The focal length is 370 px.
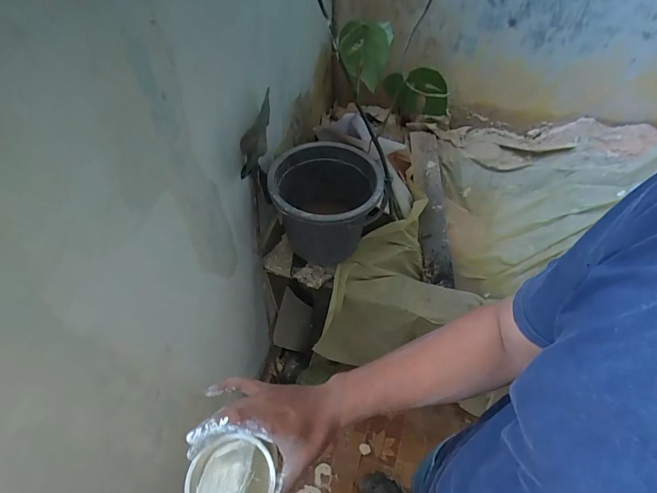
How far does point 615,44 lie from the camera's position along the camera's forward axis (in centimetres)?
103.9

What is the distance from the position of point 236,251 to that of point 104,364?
16.85 inches

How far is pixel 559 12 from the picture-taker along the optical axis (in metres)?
1.014

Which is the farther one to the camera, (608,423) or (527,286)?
(527,286)

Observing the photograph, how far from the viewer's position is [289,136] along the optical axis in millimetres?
1158

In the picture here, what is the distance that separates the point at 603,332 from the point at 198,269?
30.16 inches

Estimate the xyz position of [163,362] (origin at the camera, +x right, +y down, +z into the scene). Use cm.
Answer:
(-36.6, 25.9, 83.4)

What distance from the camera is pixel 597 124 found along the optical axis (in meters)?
1.188

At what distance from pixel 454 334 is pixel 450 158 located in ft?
3.635

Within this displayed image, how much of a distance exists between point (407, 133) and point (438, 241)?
18.83 inches

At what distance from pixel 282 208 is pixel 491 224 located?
0.780 metres

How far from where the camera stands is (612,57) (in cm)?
106.7

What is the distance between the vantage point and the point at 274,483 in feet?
1.209

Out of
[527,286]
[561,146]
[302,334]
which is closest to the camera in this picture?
[527,286]

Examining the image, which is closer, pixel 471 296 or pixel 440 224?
pixel 471 296

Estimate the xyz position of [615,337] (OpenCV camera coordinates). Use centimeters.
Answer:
(15.5, 4.9, 20.3)

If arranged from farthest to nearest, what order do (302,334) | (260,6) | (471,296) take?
(302,334), (471,296), (260,6)

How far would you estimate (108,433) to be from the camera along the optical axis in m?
0.659

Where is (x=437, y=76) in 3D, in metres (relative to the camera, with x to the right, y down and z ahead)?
(0.293, -0.458, 1.008)

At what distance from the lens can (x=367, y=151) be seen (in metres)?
1.079

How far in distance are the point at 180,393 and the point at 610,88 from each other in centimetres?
147.9

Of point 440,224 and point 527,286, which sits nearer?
point 527,286

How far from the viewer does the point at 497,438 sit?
1.043 feet
